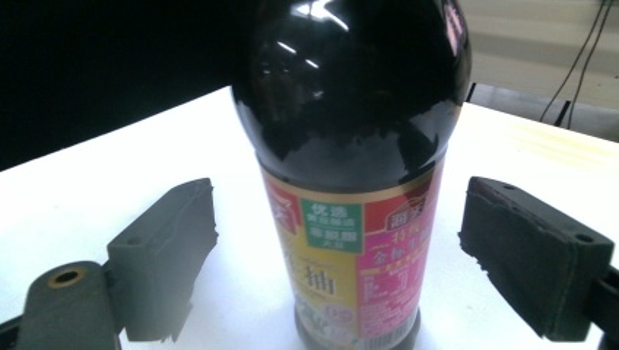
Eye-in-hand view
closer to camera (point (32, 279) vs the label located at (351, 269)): The label located at (351, 269).
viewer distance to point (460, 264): 20.6 cm.
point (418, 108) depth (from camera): 6.6 cm.
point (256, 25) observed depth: 7.0 cm.
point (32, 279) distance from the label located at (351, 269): 26.8 cm.
